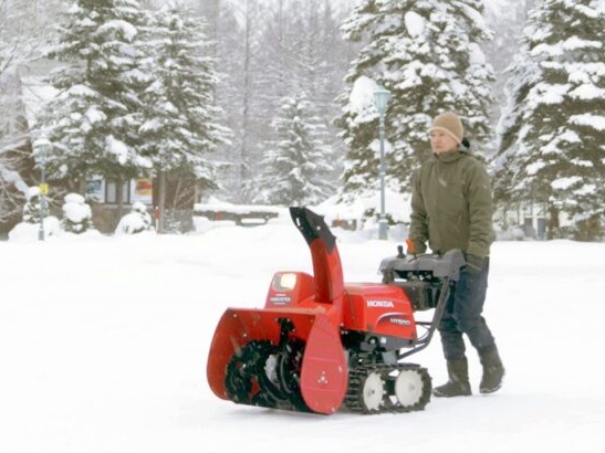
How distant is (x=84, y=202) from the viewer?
4180 centimetres

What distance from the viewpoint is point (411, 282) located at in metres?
7.06

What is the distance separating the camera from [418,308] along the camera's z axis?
7.10 m

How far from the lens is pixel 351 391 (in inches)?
253

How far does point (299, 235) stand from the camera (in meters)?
30.8

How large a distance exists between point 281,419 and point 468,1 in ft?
102

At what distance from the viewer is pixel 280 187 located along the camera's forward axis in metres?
63.5

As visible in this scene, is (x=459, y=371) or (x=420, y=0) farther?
(x=420, y=0)

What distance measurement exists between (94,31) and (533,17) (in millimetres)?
16834

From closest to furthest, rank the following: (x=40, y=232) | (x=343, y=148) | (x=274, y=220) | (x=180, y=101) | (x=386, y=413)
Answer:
1. (x=386, y=413)
2. (x=40, y=232)
3. (x=180, y=101)
4. (x=274, y=220)
5. (x=343, y=148)

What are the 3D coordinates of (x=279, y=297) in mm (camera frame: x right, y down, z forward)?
(-144, 442, 6628)

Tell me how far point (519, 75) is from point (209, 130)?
688 inches

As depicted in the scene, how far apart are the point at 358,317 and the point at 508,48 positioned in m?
65.5

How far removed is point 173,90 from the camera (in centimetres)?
4748

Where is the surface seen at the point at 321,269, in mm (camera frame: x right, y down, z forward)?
(115, 260, 6533)

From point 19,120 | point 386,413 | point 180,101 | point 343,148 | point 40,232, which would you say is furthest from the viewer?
point 343,148

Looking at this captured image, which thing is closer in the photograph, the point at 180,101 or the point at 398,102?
the point at 398,102

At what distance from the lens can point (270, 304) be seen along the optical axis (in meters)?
6.67

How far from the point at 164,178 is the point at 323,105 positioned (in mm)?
31489

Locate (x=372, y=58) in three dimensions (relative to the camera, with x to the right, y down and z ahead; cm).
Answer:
(236, -572, 3630)

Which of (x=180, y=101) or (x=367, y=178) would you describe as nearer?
(x=367, y=178)

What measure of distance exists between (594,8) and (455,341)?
29.1 metres

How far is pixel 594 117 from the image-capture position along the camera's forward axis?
32955 millimetres
